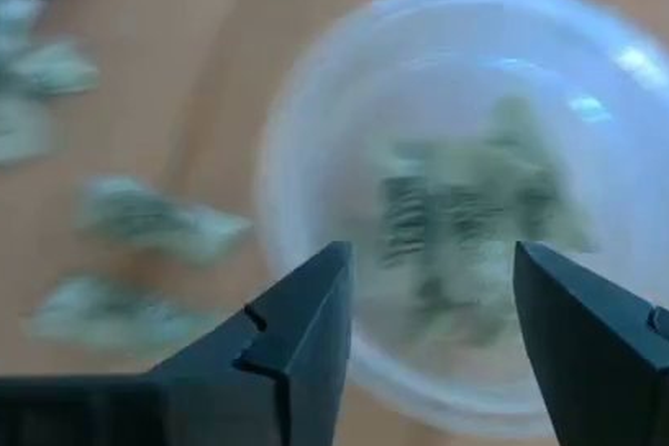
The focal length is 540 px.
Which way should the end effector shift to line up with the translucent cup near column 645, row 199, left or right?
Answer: right
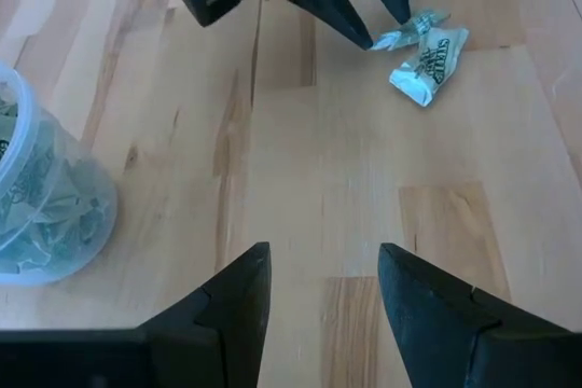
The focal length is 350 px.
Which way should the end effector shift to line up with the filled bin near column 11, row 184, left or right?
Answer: left
